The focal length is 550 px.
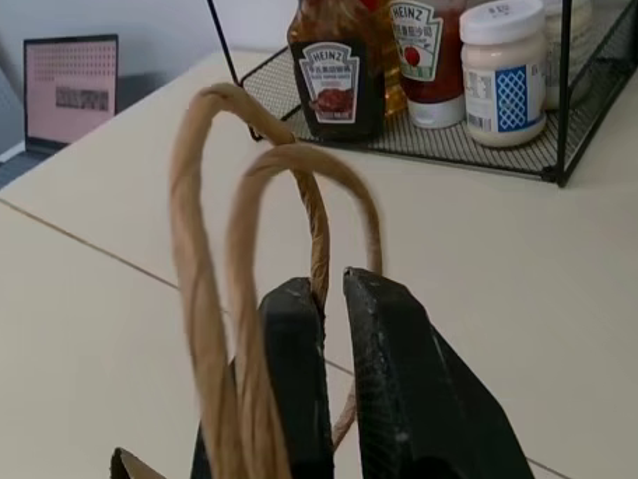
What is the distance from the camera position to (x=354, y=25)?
450 millimetres

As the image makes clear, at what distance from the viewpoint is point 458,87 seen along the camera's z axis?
0.476 metres

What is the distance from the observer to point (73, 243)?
19.49 inches

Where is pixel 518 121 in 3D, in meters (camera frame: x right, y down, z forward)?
(0.150, -0.090, 0.429)

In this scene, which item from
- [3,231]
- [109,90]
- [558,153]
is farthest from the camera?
[109,90]

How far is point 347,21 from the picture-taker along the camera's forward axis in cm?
44.9

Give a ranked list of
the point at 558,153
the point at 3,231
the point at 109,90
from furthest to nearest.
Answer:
the point at 109,90 > the point at 3,231 > the point at 558,153

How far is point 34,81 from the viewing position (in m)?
1.072

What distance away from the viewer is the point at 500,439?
0.213 ft

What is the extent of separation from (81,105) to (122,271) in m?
0.669

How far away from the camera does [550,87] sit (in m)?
0.438

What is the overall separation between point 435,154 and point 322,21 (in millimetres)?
144

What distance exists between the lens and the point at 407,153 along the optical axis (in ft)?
1.540

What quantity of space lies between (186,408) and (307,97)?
0.302 metres

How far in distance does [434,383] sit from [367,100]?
17.25 inches

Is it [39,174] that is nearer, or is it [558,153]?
[558,153]

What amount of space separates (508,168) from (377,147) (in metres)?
0.117

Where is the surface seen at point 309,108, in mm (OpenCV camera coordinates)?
(-9, -120, 504)

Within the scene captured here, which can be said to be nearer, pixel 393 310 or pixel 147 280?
pixel 393 310

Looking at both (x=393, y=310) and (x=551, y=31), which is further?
(x=551, y=31)

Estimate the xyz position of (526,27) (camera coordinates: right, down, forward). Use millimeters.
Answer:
(145, -149, 396)

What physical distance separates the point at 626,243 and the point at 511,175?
0.101 metres

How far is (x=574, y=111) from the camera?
1.499 ft
